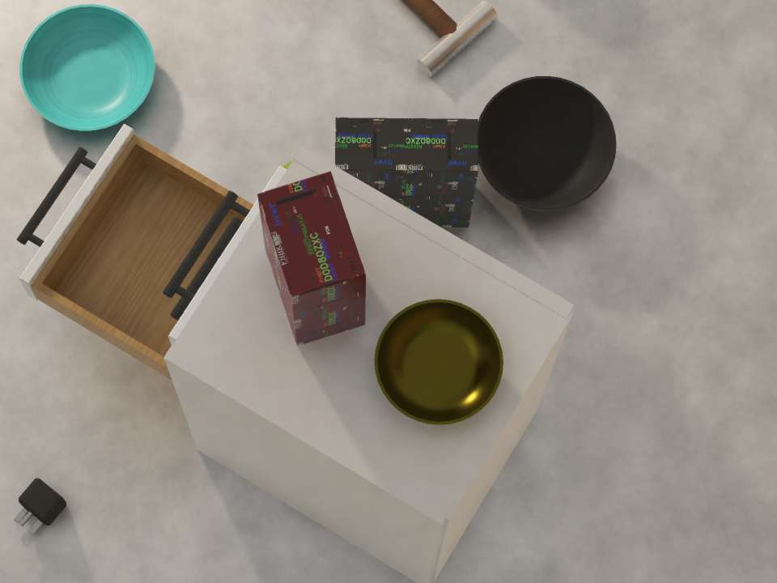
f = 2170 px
In this image, which is closer: the plug at (40, 504) or the spot at (507, 274)?
The spot at (507, 274)
Estimate the true distance between the plug at (40, 504) and the hammer at (449, 31).
0.74 m
At what distance from the camera does the hammer at (449, 31) appear?
2.59 m
